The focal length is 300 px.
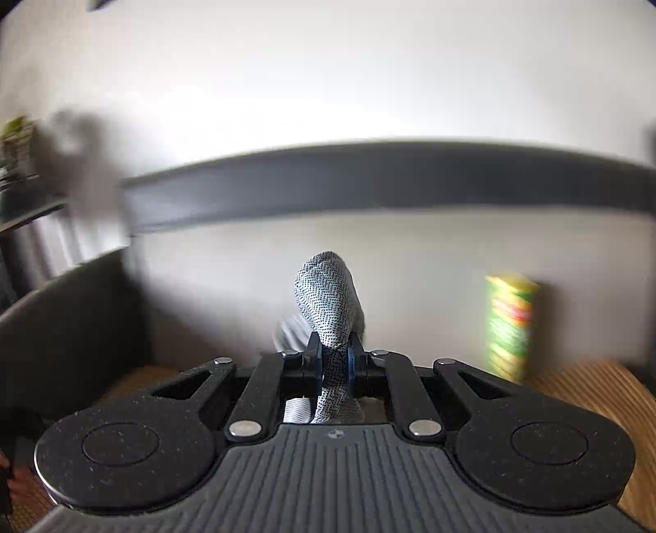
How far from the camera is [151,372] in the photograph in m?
0.581

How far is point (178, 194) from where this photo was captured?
0.544m

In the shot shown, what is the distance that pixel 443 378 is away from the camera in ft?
0.258

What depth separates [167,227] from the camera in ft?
1.850

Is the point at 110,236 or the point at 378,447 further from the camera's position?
the point at 110,236

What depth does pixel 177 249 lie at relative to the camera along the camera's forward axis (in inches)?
22.15

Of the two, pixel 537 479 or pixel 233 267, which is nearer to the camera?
pixel 537 479

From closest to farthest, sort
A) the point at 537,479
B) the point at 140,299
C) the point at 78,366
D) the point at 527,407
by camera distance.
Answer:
1. the point at 537,479
2. the point at 527,407
3. the point at 78,366
4. the point at 140,299

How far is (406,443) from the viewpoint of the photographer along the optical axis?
0.053 metres

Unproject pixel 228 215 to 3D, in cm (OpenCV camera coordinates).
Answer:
(-18.6, -11.1, 53.0)

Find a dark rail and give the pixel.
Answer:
[369, 180]

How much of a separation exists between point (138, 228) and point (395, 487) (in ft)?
2.342

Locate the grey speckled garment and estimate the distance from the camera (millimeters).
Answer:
(330, 303), 126 millimeters

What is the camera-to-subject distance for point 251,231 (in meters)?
0.524

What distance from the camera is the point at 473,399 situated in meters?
0.065

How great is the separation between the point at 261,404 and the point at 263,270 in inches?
18.98

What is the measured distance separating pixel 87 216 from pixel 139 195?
0.287 m

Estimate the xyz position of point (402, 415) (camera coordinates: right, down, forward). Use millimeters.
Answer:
(17, 32, 63)
